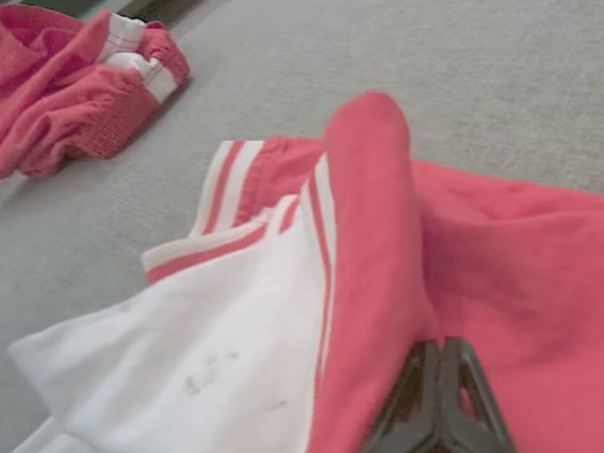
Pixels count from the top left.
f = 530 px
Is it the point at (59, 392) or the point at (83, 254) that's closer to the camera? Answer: The point at (59, 392)
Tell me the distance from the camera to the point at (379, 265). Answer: 9.8 centimeters
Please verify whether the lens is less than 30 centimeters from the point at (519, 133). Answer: Yes
